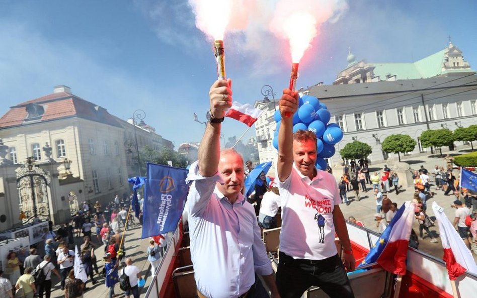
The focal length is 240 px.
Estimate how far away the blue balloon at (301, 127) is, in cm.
669.9
